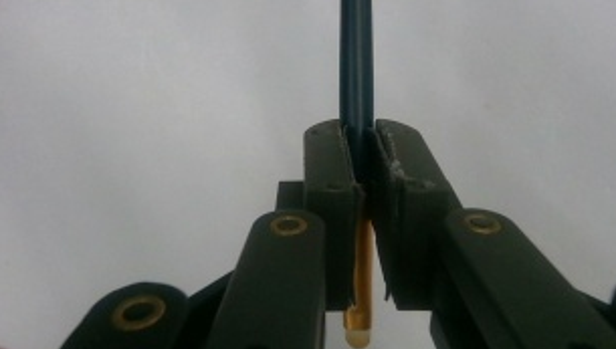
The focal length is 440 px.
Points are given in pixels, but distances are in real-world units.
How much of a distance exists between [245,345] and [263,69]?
0.140 metres

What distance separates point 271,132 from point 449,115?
6.8 cm

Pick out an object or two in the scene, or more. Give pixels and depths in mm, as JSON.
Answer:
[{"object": "stick", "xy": [356, 29], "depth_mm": 89}]

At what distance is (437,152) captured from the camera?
161 millimetres

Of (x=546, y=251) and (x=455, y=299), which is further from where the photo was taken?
(x=546, y=251)

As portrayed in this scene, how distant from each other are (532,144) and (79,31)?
0.612 ft

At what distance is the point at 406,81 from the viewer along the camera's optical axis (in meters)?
0.169

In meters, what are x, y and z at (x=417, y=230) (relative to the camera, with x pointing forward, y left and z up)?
(0.076, -0.019, -0.010)

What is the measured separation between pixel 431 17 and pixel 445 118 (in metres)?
0.043

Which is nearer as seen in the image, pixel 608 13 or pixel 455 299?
pixel 455 299

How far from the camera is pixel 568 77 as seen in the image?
0.537ft

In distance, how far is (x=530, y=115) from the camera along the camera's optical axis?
16.2 centimetres

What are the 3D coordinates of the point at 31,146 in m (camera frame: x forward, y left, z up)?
(0.176, 0.108, 0.011)

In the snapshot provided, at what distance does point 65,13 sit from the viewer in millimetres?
188

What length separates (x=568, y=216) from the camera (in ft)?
0.499

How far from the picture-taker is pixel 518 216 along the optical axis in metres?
0.154

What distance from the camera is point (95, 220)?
0.547 feet
